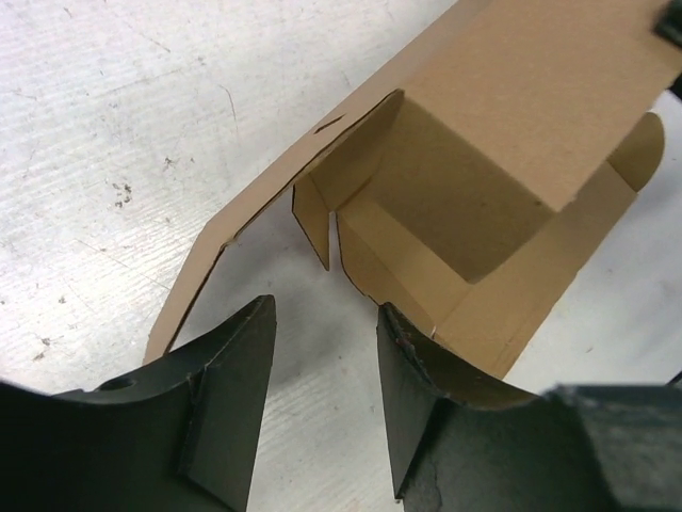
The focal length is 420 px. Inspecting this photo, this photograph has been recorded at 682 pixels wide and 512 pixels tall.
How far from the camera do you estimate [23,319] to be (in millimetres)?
186

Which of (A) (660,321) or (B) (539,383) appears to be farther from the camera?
(A) (660,321)

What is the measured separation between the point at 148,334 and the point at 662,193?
359 mm

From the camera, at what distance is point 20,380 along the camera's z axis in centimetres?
18.3

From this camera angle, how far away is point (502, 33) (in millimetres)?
109

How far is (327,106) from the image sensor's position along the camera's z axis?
23.6cm

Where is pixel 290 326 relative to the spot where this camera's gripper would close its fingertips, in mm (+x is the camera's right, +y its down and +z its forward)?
(-20, 18, 71)

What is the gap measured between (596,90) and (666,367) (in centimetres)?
28.5

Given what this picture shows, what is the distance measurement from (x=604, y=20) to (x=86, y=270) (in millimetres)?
217

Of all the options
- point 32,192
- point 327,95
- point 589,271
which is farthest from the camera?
point 589,271

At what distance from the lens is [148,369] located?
0.275 feet

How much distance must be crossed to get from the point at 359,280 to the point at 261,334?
4.41 inches

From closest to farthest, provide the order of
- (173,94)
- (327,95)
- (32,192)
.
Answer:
(32,192)
(173,94)
(327,95)

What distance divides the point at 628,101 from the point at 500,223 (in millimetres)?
42

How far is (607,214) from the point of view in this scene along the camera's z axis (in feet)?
0.92

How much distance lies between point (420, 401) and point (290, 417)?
0.16 m

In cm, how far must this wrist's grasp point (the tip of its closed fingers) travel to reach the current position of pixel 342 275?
8.3

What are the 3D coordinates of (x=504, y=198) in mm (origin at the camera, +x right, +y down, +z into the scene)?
(42, -16, 105)

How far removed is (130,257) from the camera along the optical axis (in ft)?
0.66

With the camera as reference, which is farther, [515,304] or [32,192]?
[515,304]

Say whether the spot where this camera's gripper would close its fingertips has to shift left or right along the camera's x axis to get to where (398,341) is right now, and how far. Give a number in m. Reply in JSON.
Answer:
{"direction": "right", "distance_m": 0.019}

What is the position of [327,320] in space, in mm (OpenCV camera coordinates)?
(-6, 32, 227)

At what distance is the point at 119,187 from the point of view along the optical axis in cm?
20.1

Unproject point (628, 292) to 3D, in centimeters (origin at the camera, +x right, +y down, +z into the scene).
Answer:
(20.4, 2.2, 29.2)

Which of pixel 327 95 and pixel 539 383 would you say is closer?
pixel 327 95

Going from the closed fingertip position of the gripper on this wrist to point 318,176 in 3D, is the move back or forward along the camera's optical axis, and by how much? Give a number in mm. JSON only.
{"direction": "forward", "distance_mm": 55}

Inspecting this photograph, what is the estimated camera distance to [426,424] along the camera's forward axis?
0.07 metres
